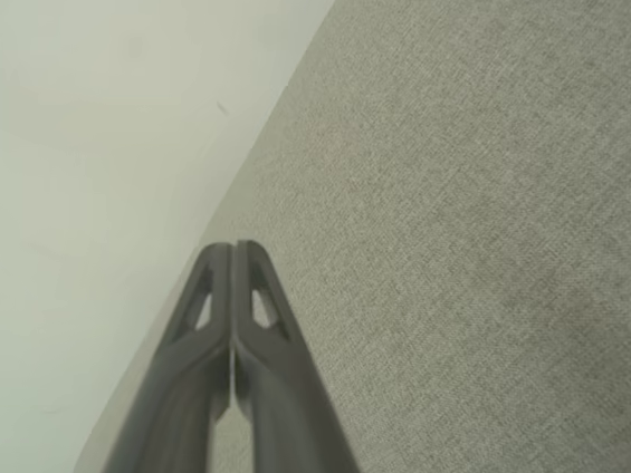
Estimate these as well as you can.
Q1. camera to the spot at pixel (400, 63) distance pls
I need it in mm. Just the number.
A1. 308

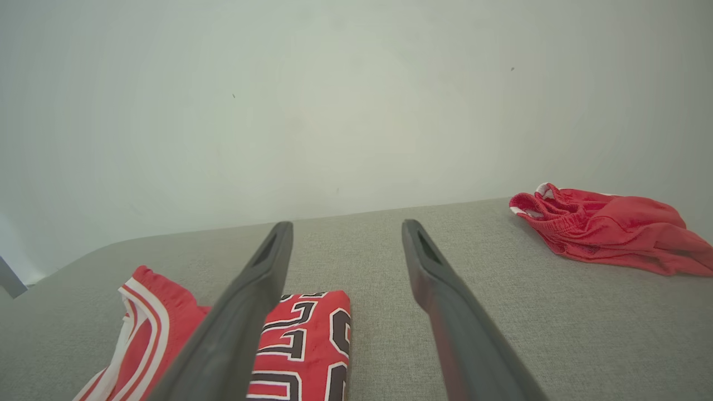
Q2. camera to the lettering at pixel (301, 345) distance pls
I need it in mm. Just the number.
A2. 207

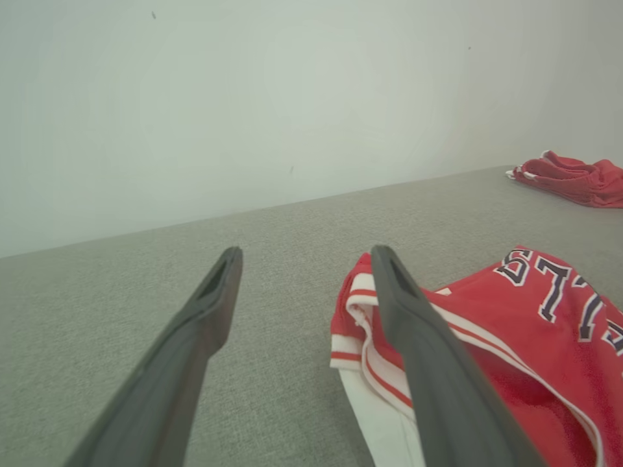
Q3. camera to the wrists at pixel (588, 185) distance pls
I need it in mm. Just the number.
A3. 428

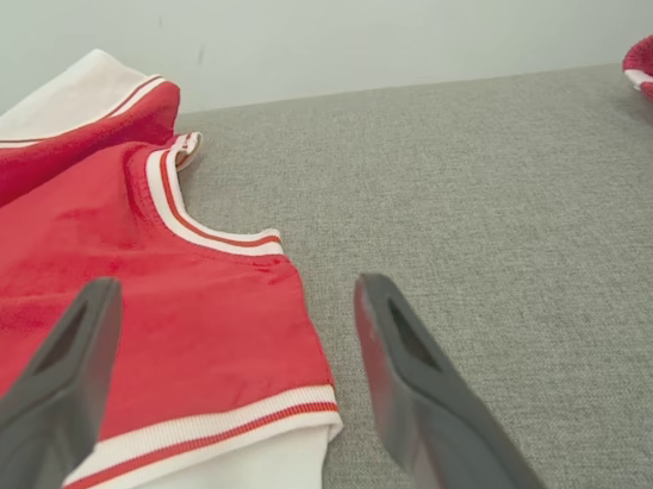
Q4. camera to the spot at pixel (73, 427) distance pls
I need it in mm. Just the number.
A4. 78

